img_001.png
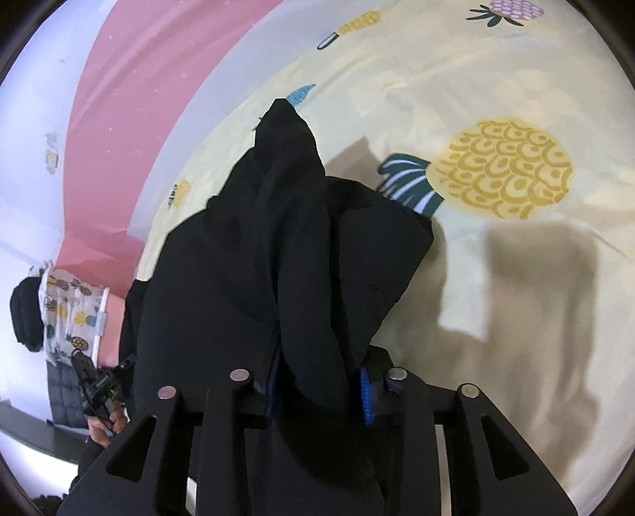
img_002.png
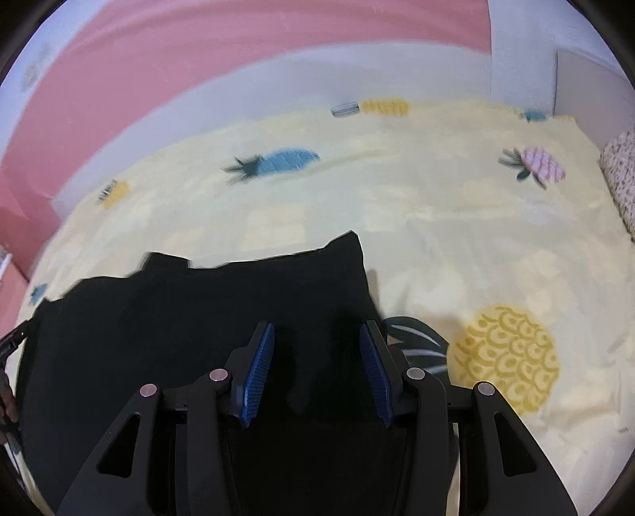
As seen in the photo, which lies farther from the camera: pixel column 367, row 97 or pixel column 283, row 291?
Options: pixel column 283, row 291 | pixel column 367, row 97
pixel column 367, row 97
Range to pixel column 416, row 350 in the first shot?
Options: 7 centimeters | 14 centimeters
14 centimeters
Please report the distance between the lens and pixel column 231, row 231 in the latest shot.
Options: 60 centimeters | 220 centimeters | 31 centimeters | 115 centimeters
31 centimeters
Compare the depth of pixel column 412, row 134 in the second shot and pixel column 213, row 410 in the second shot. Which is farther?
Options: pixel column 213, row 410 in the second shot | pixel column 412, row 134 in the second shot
pixel column 412, row 134 in the second shot
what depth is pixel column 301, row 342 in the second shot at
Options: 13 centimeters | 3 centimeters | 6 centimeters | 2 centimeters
13 centimeters
